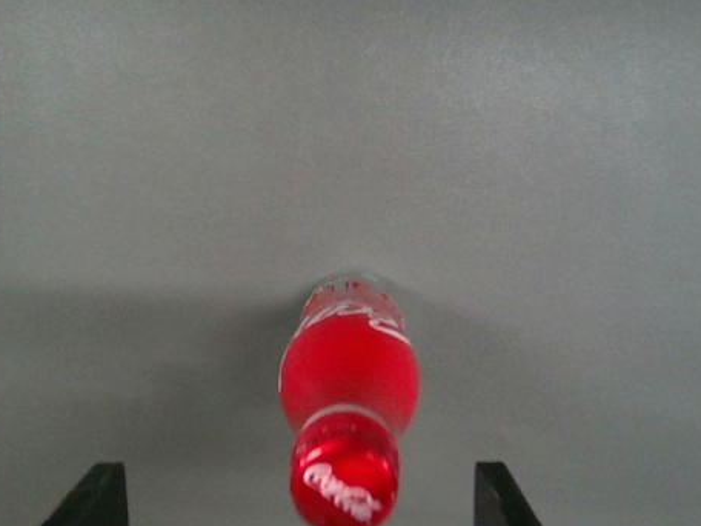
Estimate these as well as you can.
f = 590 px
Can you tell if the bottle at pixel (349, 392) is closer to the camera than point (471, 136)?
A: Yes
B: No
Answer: A
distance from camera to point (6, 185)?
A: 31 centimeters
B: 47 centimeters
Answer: A
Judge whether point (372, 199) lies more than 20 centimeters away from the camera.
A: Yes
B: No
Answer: A
